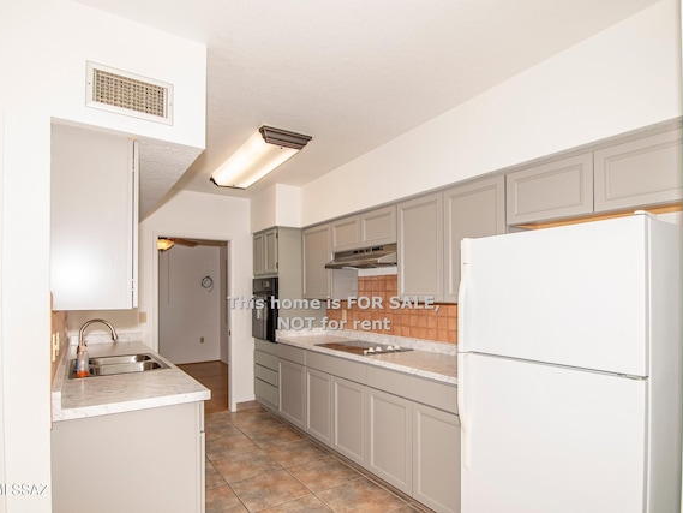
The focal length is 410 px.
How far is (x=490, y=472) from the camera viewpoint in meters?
1.87

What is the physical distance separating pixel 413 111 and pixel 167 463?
2.45 m

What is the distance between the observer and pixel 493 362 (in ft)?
6.12

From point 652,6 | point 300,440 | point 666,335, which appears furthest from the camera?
point 300,440

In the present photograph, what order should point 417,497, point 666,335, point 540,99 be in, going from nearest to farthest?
point 666,335 < point 540,99 < point 417,497

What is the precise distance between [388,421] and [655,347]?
1794mm

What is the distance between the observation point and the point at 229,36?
6.30 ft

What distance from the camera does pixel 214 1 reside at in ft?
5.53

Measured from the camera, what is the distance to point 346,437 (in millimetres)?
3270

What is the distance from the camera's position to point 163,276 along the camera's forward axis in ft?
25.1

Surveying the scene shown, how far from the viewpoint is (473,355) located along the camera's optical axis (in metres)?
1.96

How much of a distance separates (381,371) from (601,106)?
2015 mm

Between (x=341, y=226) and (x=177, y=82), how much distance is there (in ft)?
7.33

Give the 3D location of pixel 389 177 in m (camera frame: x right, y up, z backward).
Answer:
(0.37, 0.62, -3.26)

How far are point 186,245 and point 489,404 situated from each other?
22.7 feet

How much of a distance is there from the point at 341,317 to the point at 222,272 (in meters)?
4.48

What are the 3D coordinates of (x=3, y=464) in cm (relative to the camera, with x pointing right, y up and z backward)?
(-124, -76, -148)

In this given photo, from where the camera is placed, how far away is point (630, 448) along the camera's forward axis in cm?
141

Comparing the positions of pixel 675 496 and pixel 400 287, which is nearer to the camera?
pixel 675 496

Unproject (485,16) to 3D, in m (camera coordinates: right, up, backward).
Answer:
(0.62, 1.03, -1.80)

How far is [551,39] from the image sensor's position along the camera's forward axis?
6.51ft

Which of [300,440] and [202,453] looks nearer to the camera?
[202,453]

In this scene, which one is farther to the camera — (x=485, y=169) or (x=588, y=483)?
(x=485, y=169)
